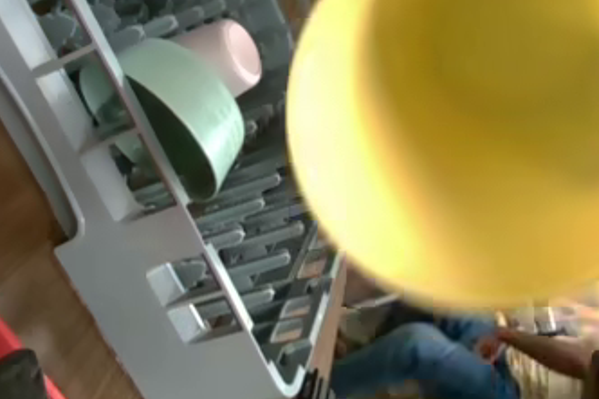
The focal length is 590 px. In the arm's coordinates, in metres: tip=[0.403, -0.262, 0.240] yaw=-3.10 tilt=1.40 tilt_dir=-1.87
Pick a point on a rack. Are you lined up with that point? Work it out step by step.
Rack: pixel (202, 277)
Where the gripper would land, going straight down: left of the picture
Offset right in the picture: about 0.174 m
Offset up in the picture: about 0.167 m
Picture right, in the arm's axes = (cos(yaw), sin(yaw)) = (cos(-3.10), sin(-3.10)) = (-0.999, -0.042)
Picture up, in the arm's axes = (-sin(yaw), cos(yaw)) = (0.042, -0.999)
Move = offset right * picture right + offset up * picture up = 0.174 * (-0.999, -0.042) + 0.167 * (0.042, -0.999) = (-0.167, -0.174) m
Target = tip + move = (0.403, -0.262) + (-0.167, -0.174) = (0.236, -0.436) m
Distance to move = sqrt((-0.167)^2 + (-0.174)^2) = 0.241 m
Lined up (within 0.02 m)? 0.241 >= 0.02, so no
